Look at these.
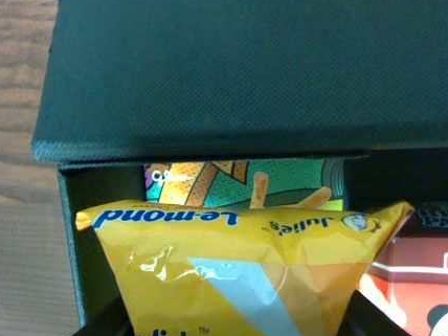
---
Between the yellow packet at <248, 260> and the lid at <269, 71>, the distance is 4.4 centimeters.
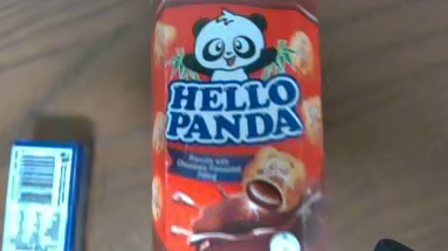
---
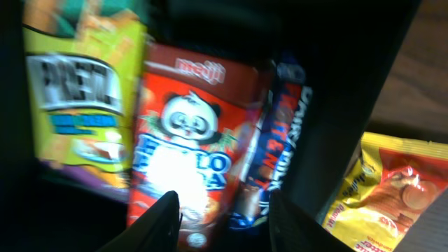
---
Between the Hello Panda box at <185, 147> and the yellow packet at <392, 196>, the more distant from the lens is the yellow packet.
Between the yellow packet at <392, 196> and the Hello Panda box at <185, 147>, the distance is 14.2 centimeters.
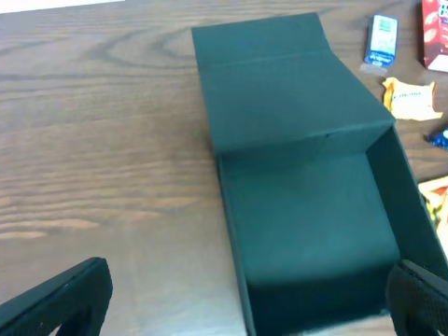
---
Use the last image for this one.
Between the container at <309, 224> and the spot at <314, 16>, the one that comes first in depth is the container at <309, 224>.
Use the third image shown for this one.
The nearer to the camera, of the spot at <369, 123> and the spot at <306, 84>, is the spot at <306, 84>.
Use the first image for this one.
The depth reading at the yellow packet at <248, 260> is 6.6 centimeters.
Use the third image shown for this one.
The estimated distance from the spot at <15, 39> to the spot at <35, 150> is 7.9 centimeters.
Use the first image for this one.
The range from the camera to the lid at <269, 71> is 8.1 centimeters.
